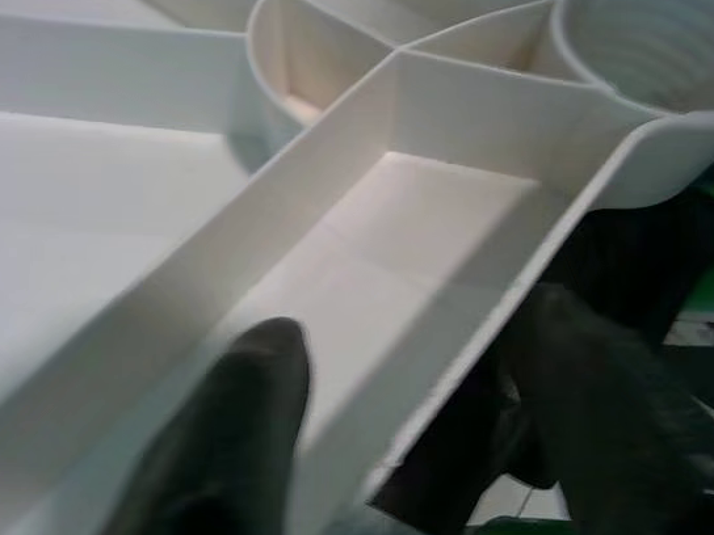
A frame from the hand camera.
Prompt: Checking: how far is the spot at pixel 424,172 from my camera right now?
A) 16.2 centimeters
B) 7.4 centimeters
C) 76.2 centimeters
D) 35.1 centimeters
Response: A

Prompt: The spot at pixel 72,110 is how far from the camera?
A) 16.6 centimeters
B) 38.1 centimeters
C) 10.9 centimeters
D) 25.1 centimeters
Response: A

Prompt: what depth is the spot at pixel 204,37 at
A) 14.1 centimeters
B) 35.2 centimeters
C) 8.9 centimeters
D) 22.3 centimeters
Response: A

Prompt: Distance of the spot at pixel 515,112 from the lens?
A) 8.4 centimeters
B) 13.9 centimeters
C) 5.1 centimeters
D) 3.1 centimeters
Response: B

